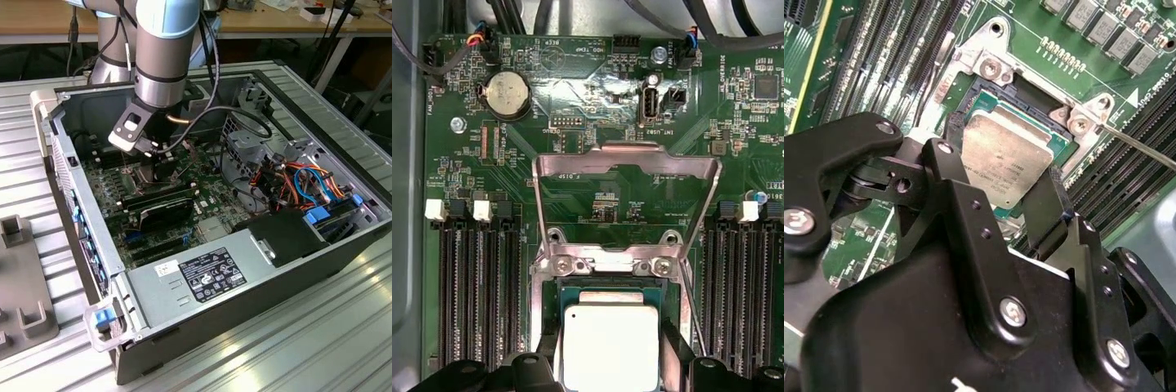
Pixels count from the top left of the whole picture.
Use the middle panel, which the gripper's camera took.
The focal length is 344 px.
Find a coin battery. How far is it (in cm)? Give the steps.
Position in the image: (508, 92)
Endpoints: (488, 76), (526, 113)
Apparent span = sqrt((526 - 488)^2 + (113 - 76)^2) = 53 px
True span: about 2.4 cm
Depth = focal length * true span / apparent span = 344 * 2.4 / 53 = 15.6 cm
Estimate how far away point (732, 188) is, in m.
0.163
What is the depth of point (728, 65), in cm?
16.3
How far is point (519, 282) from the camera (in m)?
0.161
